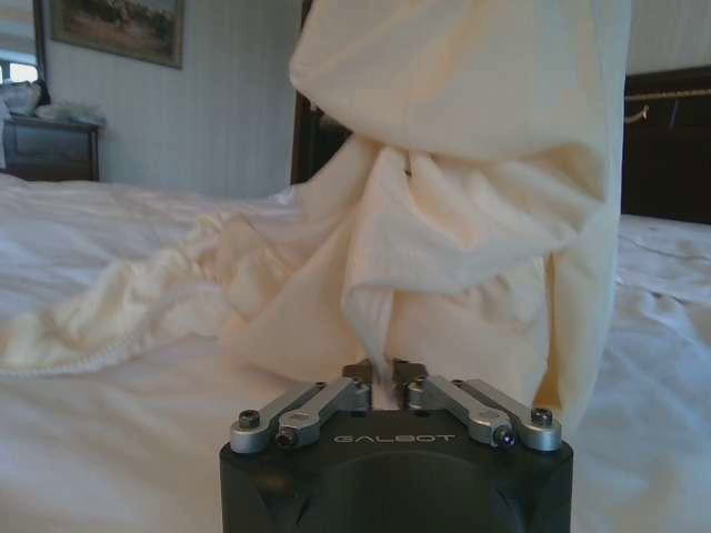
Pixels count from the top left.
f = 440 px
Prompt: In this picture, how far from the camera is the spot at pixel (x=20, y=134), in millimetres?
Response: 2452 millimetres.

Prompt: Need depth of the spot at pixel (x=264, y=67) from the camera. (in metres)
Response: 3.622 metres.

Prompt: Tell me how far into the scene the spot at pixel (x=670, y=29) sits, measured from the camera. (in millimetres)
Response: 1561 millimetres.

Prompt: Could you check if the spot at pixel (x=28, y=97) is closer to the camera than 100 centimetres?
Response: No.

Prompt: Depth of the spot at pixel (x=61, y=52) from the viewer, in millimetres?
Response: 2841 millimetres.

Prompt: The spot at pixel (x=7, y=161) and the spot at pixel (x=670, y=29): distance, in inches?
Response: 127.0 inches.

